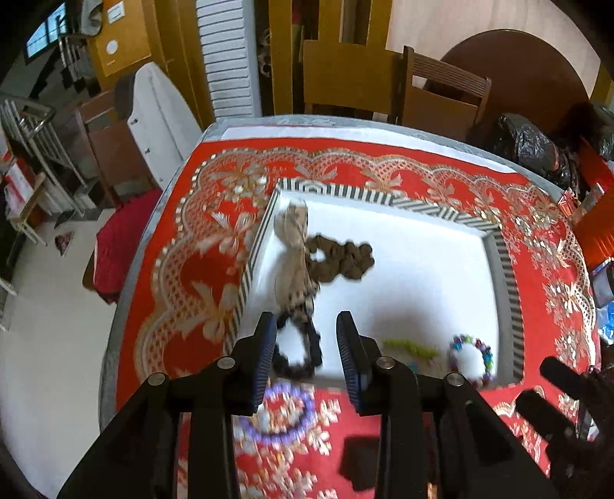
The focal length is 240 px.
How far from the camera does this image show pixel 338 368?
0.209 m

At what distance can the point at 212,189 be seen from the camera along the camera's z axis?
329 mm

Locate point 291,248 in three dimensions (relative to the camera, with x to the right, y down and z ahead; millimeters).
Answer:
(-17, -10, 243)

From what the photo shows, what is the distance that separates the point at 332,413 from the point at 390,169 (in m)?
0.366

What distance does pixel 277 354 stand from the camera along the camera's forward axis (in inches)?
8.35

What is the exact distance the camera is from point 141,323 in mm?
222

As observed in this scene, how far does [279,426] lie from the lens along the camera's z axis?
181mm

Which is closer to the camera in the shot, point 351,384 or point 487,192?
point 351,384

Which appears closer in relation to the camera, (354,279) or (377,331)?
(377,331)

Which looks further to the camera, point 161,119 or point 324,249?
point 161,119

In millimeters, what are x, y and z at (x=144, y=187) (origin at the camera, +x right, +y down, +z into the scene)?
(-977, -422, 1117)

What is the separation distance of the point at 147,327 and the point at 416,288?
318 millimetres

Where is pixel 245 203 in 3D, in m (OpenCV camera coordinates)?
(-0.087, -0.075, 0.314)

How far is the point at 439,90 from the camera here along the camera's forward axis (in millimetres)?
710

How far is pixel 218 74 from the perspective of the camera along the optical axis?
693mm

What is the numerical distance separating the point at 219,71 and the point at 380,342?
1.048m

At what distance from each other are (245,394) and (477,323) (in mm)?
284

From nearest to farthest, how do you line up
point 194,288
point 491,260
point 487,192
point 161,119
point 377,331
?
point 377,331
point 194,288
point 491,260
point 487,192
point 161,119

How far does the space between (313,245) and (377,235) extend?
88 mm

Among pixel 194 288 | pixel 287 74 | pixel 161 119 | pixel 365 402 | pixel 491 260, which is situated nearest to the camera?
pixel 365 402

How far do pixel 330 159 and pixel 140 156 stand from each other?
720 mm

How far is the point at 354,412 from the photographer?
0.620 ft

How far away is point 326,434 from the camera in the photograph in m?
0.177
